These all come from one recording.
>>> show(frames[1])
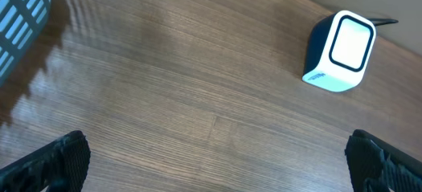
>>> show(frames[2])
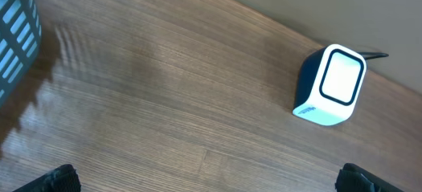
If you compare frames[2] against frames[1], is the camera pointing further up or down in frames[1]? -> down
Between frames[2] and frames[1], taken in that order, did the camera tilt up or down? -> down
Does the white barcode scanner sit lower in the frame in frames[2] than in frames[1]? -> yes
